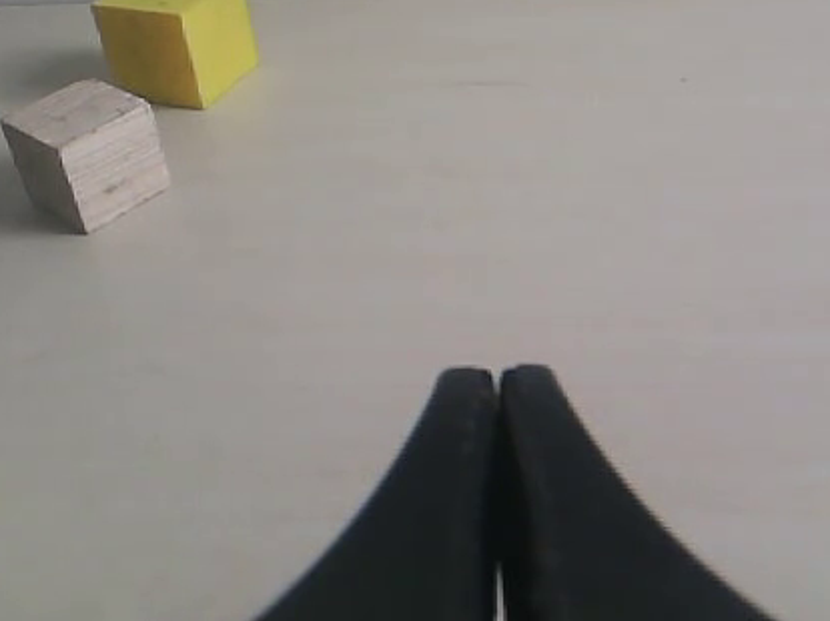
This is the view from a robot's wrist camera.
Determine the physical width of the large pale wood cube at (83,145).
A: 14 centimetres B: 7 centimetres C: 29 centimetres
B
What is the Euclidean distance between the large pale wood cube at (83,145) and the yellow cube at (177,35)?
A: 38 centimetres B: 71 centimetres C: 20 centimetres D: 11 centimetres
D
The yellow cube at (177,35) and the large pale wood cube at (83,145): which is further from the camera?
A: the yellow cube B: the large pale wood cube
A
